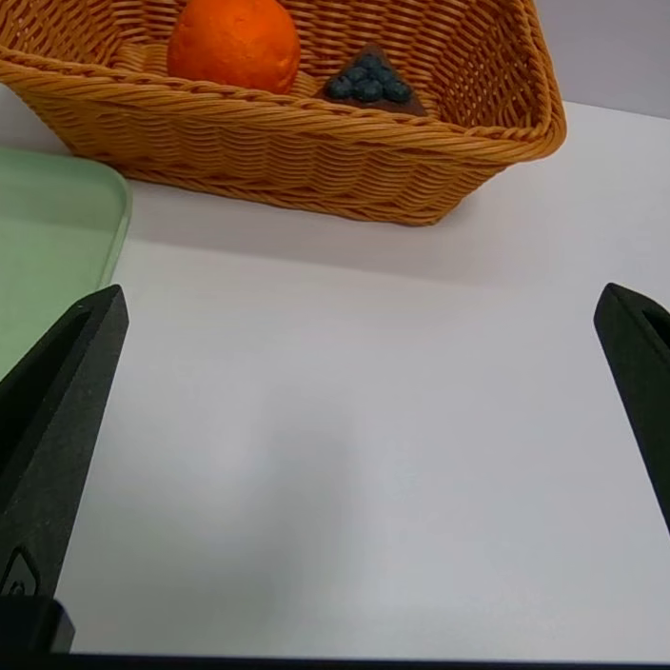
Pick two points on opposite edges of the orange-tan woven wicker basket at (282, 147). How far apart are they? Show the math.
Real span: about 26.8 cm
Edge pixels: (27, 105), (562, 105)
Span in the image = 562 - 27 = 535 px
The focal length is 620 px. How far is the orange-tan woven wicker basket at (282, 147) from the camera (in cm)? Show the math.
Depth = focal length * real span / span in the image = 620 * 26.8 / 535 = 31.1 cm
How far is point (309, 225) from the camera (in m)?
0.37
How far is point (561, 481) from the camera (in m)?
0.29
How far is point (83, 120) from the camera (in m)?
0.31
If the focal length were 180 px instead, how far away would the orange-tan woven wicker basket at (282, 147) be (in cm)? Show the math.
Depth = focal length * real span / span in the image = 180 * 26.8 / 535 = 9.0 cm
